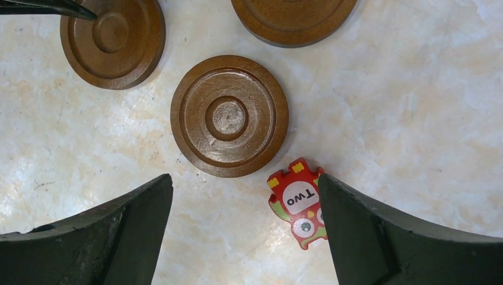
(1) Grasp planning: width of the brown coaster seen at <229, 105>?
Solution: Approx. 10.9 cm.
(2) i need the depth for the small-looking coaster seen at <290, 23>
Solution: Approx. 21.2 cm.
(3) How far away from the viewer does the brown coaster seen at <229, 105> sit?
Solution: Approx. 23.3 cm.
